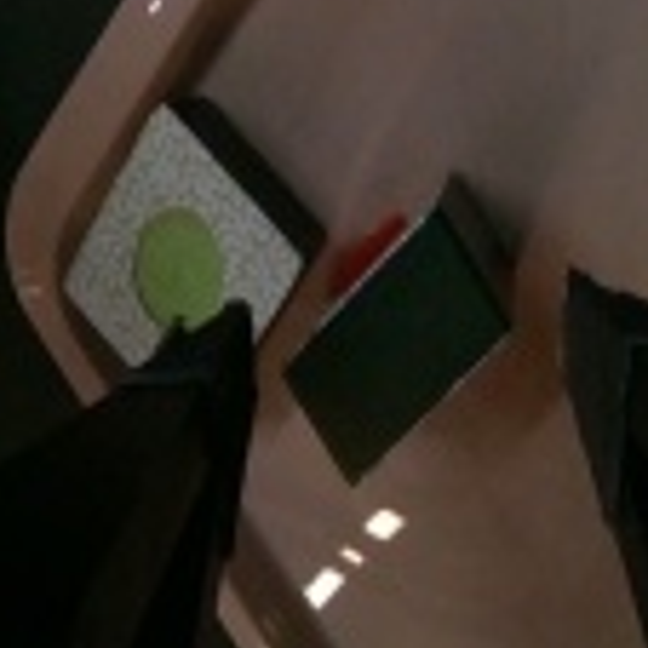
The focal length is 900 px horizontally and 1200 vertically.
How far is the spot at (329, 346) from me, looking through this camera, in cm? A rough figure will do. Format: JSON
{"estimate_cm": 17}

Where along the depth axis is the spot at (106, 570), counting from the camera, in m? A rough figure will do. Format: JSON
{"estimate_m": 0.08}

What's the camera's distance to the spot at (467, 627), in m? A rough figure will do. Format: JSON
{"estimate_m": 0.21}

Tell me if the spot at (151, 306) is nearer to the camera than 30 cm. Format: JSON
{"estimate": true}

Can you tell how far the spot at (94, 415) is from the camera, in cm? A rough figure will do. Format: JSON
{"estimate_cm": 11}

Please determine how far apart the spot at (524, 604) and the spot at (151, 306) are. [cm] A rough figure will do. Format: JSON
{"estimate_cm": 10}

